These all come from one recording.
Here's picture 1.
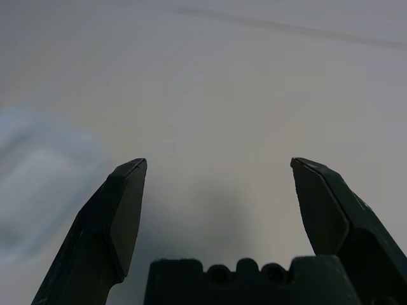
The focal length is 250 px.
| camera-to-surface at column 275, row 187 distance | 24 centimetres |
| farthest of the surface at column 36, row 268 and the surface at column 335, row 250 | The surface at column 36, row 268 |
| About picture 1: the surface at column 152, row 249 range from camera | 21 centimetres |
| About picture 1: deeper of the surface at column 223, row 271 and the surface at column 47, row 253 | The surface at column 47, row 253 |
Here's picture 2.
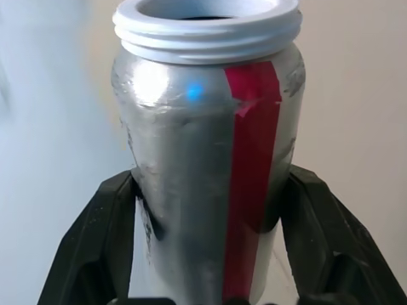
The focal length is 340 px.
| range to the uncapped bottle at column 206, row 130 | 8 centimetres |
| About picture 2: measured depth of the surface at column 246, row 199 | 9 centimetres |
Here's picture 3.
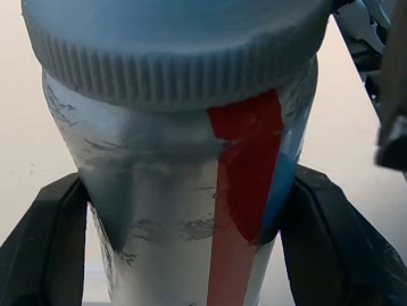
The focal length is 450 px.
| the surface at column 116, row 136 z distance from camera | 8 centimetres |
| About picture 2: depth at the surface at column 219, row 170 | 9 centimetres |
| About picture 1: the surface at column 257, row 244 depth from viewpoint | 21 centimetres |
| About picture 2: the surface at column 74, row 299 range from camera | 7 centimetres |
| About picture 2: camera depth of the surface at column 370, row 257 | 8 centimetres |
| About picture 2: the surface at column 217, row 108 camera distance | 8 centimetres |
